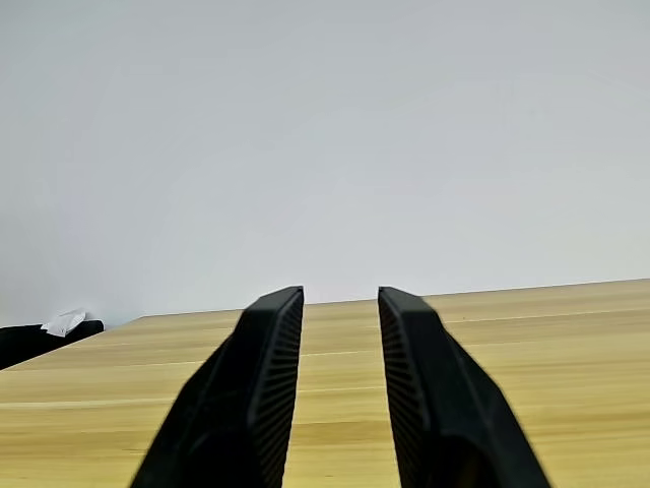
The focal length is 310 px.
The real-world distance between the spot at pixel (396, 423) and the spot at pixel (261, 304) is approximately 0.042 m.
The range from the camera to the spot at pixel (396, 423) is 0.070 m.
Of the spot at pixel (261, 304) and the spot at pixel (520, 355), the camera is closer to the spot at pixel (261, 304).
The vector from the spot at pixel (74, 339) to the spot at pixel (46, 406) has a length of 0.402 m.
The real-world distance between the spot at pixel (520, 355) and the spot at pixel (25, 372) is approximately 0.798 m.
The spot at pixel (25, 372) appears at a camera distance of 0.523 m.
